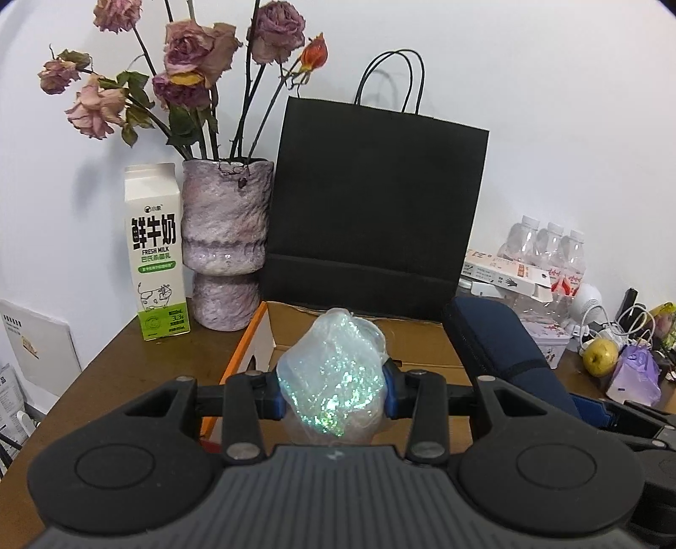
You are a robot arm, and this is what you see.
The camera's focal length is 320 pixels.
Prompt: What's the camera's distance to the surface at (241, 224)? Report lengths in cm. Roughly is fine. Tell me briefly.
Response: The surface at (241, 224) sits 37 centimetres from the camera.

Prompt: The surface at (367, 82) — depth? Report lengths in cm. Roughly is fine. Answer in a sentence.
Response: Measured from the camera, the surface at (367, 82) is 41 centimetres away.

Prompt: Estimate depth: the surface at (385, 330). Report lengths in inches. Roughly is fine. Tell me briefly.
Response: The surface at (385, 330) is at a depth of 16 inches.

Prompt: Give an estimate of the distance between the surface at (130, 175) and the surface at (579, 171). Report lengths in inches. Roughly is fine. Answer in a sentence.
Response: The actual distance between the surface at (130, 175) and the surface at (579, 171) is close to 29 inches.

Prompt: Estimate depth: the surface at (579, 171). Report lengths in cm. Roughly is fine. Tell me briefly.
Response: The surface at (579, 171) is at a depth of 44 centimetres.

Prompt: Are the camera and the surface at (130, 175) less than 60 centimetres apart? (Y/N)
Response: Y

